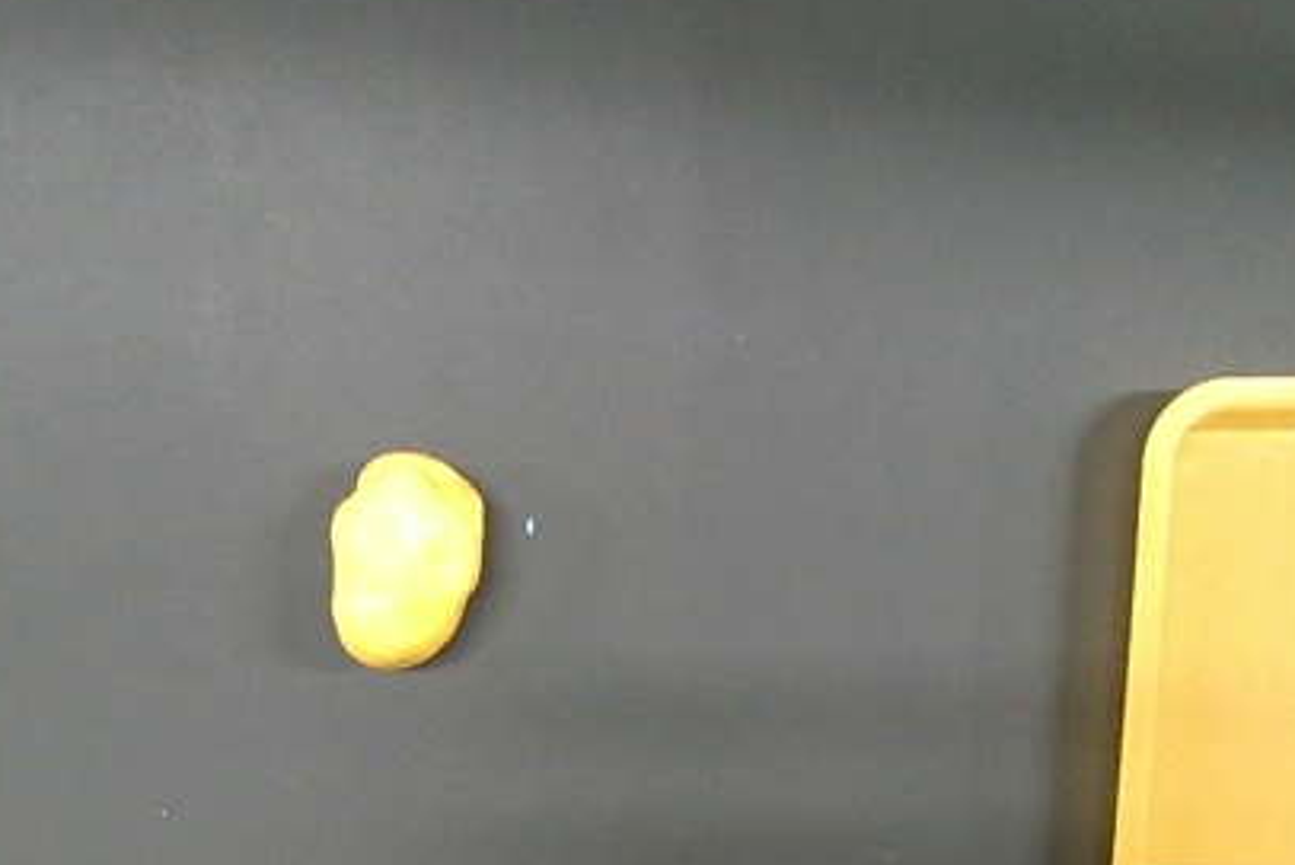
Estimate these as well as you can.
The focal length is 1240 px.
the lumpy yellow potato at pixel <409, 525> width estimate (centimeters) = 6
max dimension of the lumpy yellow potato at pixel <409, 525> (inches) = 4
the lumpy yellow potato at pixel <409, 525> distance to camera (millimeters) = 509
